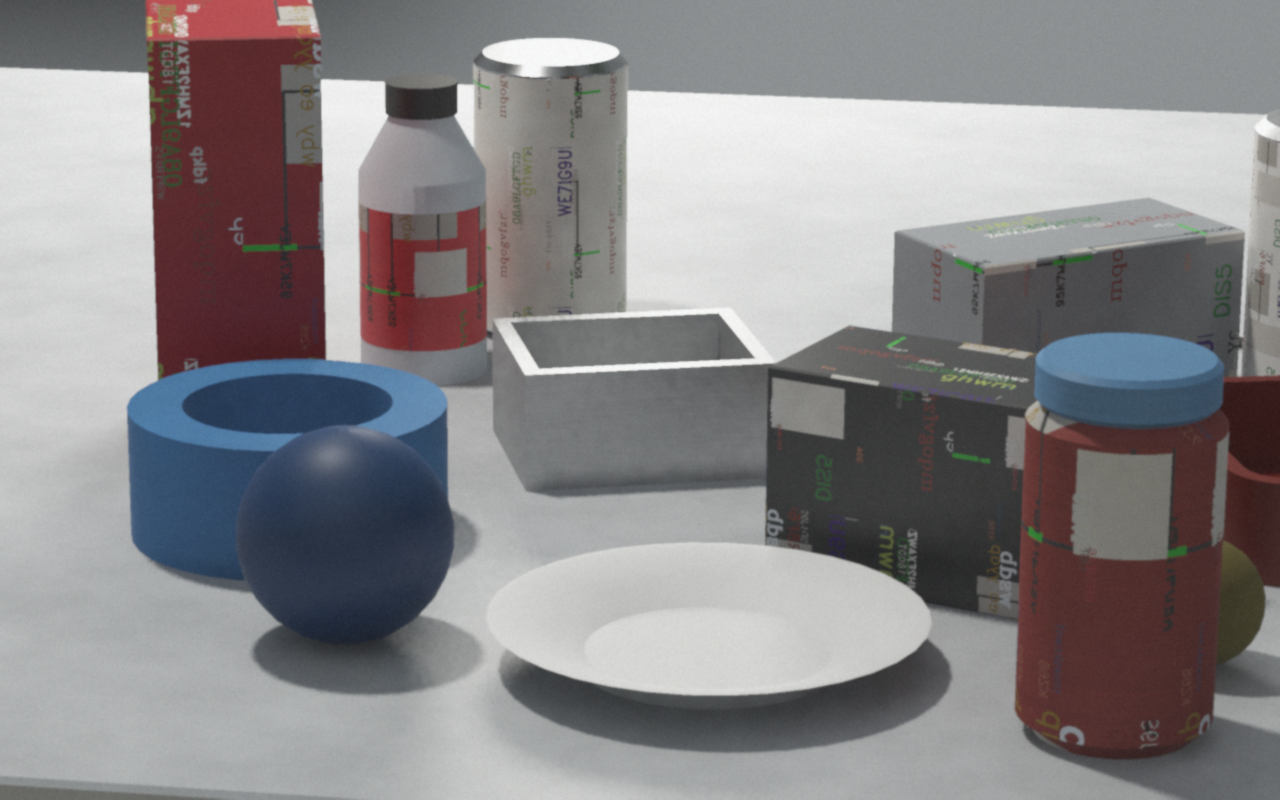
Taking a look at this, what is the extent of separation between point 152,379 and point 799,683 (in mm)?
456

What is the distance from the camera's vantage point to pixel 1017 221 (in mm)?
1483

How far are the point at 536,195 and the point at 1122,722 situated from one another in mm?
506

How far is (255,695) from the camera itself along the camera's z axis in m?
1.188

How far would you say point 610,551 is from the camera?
1277mm

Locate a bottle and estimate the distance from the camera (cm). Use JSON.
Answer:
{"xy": [423, 237], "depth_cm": 150.6}

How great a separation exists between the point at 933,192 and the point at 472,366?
1.323 feet

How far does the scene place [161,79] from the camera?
1.373m

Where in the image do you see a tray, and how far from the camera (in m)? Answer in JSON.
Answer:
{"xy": [630, 402], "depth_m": 1.390}

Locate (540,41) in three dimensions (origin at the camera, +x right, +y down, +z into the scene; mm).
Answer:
(-43, -155, 1599)

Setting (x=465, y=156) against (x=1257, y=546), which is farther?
(x=465, y=156)

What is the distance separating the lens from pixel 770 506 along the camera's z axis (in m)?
1.297

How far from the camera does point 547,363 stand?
145.7 cm

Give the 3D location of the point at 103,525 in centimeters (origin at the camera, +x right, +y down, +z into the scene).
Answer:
(-19.6, 4.6, 135.1)

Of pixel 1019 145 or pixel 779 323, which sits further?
pixel 1019 145

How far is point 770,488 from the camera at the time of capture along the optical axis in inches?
51.00

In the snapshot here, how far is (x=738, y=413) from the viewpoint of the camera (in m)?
1.400

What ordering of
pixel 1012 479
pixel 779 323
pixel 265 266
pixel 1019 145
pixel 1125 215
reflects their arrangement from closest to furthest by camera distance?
pixel 1012 479
pixel 265 266
pixel 1125 215
pixel 779 323
pixel 1019 145

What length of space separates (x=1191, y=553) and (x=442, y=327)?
47.5 centimetres
